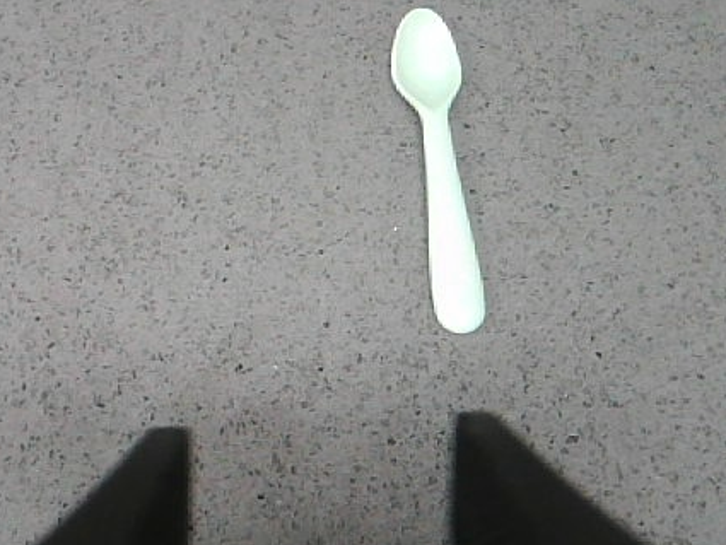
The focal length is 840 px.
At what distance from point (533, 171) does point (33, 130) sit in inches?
9.02

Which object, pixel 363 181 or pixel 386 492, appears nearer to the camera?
pixel 386 492

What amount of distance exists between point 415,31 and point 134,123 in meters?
0.14

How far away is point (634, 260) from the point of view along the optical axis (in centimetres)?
37.9

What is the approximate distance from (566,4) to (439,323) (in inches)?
7.26

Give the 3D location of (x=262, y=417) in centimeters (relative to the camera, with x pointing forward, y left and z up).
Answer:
(33.9, 4.1, -5.8)

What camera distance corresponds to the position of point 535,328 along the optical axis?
36.3 cm

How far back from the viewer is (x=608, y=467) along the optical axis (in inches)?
13.55

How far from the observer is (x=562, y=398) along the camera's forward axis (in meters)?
0.35

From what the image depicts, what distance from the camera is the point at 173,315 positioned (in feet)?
1.16

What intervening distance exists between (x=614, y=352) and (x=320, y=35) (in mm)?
201

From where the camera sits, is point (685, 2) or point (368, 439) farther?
point (685, 2)

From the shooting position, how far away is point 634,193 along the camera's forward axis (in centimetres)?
39.2

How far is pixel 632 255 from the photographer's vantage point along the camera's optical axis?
38.0 centimetres

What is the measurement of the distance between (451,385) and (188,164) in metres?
0.15

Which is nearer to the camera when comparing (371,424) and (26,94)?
(371,424)

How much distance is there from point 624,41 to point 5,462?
1.116 feet

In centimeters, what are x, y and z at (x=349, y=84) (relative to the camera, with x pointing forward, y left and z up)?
(40.1, 0.7, 8.9)

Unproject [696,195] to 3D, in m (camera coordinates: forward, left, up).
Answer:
(0.394, -0.150, 0.035)

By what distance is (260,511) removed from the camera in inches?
12.82

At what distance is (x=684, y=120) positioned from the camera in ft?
1.34

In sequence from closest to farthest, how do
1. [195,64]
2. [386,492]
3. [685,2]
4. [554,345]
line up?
[386,492]
[554,345]
[195,64]
[685,2]

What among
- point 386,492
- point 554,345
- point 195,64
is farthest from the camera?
point 195,64
